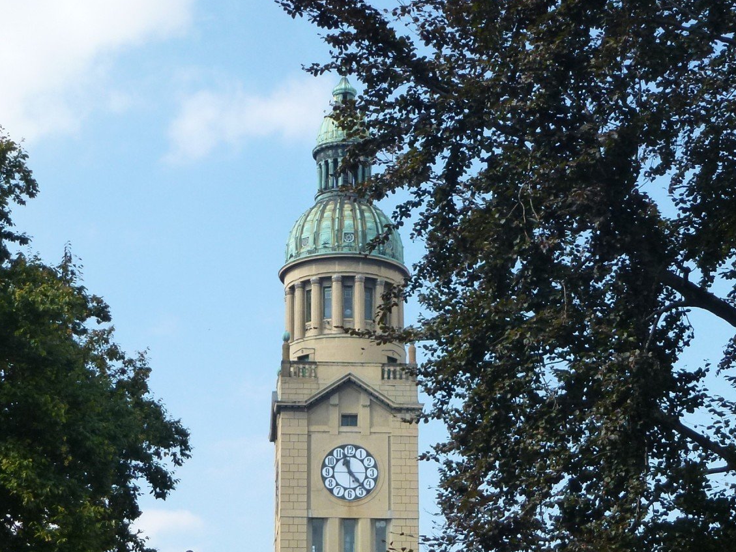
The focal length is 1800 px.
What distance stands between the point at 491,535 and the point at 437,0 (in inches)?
242

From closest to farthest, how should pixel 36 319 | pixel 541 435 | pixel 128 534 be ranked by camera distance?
pixel 541 435 → pixel 36 319 → pixel 128 534

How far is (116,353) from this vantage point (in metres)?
37.6

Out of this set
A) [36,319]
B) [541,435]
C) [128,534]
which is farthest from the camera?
[128,534]

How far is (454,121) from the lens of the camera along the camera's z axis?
65.8 feet

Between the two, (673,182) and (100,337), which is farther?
(100,337)

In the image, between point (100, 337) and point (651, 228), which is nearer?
point (651, 228)

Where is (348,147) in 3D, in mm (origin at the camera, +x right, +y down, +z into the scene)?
(-226, -1482, 20914)

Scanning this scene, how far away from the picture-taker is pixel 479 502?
19030 mm

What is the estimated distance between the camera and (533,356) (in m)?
19.3

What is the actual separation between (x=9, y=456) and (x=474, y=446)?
8.36 meters

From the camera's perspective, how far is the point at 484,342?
19684mm

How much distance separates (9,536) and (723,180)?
40.0 feet

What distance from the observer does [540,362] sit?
1927 cm

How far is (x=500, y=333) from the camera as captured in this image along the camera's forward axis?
1961 cm

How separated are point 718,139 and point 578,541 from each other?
16.9ft

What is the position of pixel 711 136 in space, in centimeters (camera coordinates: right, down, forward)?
(381, -154, 2010)

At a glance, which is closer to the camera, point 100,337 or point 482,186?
point 482,186

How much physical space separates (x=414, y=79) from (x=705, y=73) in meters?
3.22

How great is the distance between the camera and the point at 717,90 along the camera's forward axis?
1971 centimetres

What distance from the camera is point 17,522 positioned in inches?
1062

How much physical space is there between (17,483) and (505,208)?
9363 millimetres

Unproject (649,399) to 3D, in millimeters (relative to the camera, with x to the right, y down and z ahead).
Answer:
(2903, 1277, 18561)
